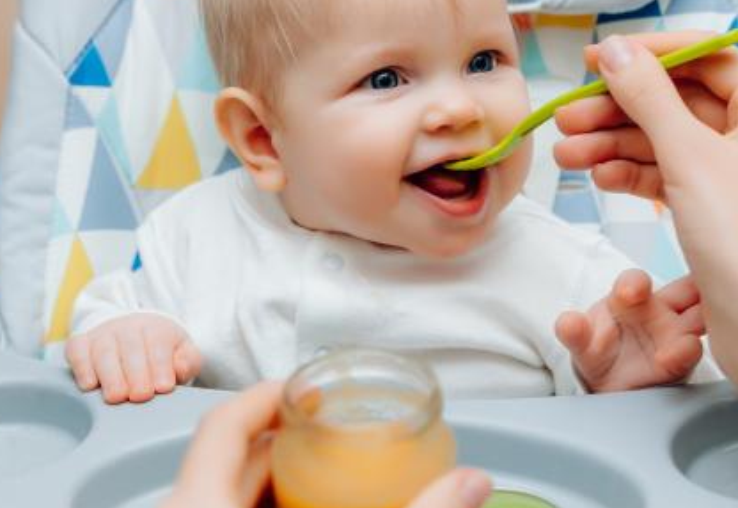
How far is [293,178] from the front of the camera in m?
0.97

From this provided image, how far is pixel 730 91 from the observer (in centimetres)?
76

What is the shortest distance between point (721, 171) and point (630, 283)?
15 centimetres

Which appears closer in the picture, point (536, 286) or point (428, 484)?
point (428, 484)

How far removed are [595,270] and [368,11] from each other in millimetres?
243

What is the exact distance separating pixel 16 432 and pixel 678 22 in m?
0.57

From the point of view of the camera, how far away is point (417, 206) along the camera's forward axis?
0.90m

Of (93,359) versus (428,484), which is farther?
(93,359)

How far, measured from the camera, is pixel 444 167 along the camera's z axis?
0.92m

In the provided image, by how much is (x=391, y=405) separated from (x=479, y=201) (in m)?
0.30

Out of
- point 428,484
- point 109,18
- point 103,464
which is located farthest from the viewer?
point 109,18

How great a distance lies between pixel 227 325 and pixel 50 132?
0.73 ft

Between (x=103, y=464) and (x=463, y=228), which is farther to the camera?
(x=463, y=228)

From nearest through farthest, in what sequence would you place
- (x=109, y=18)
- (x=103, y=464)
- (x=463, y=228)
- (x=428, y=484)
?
1. (x=428, y=484)
2. (x=103, y=464)
3. (x=463, y=228)
4. (x=109, y=18)

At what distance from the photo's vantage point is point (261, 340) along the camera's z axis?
95 cm

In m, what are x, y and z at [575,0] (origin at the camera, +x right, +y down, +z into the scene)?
(0.16, -0.19, 1.06)

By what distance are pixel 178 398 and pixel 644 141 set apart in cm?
31

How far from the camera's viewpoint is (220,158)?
1.10m

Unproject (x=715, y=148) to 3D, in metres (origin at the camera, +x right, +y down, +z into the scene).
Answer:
(0.17, -0.05, 0.70)

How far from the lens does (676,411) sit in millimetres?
797

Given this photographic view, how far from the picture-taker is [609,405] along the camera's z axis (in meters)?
0.81

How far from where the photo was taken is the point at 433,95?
893 millimetres

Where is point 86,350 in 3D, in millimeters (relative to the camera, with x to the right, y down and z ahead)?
(-176, 60, 887)
